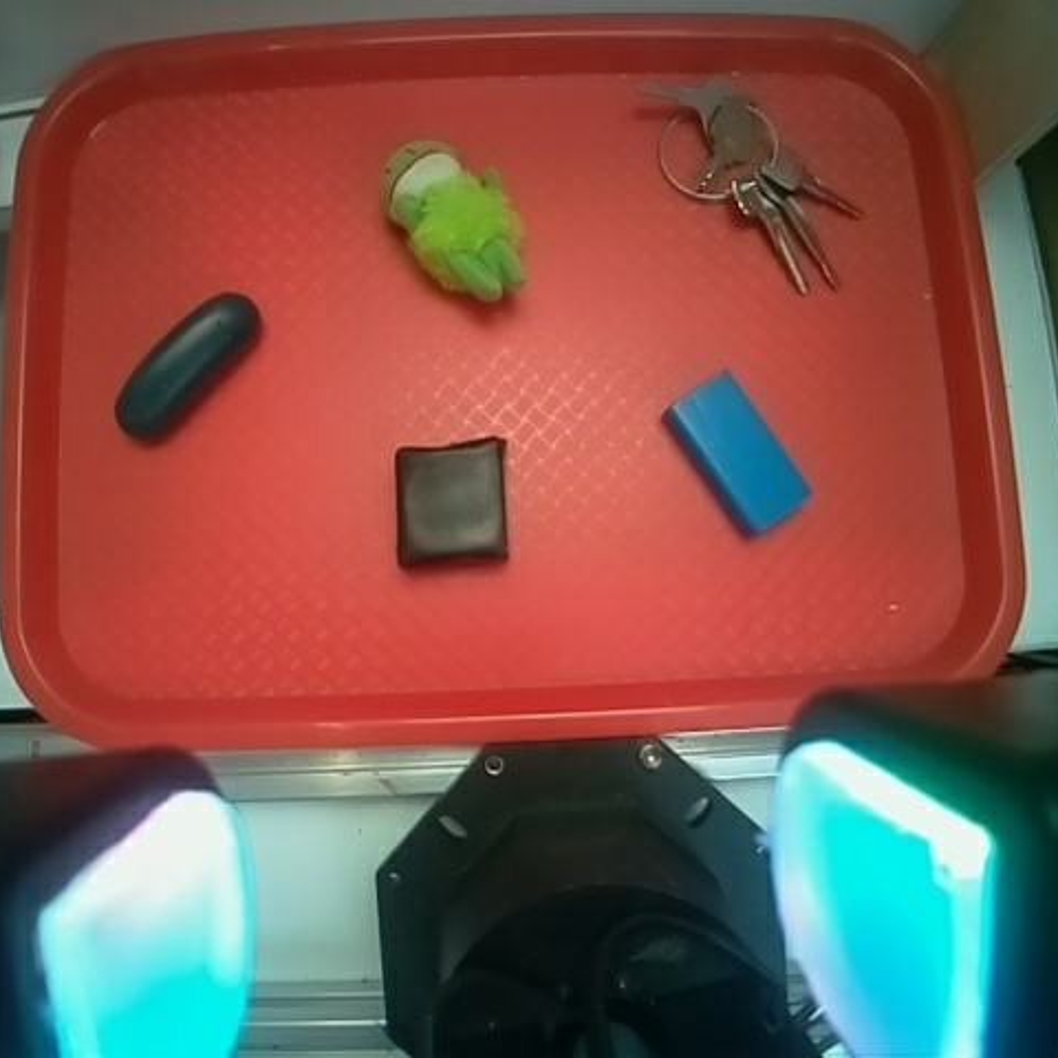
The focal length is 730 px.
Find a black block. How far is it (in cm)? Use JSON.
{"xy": [452, 503], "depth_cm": 27.7}
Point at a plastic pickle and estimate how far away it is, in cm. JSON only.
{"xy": [186, 366], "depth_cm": 27.6}
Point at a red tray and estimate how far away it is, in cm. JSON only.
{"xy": [512, 684], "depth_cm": 28.5}
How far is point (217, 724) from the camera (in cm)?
26.7
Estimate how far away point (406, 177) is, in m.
0.27
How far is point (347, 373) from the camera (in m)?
0.29
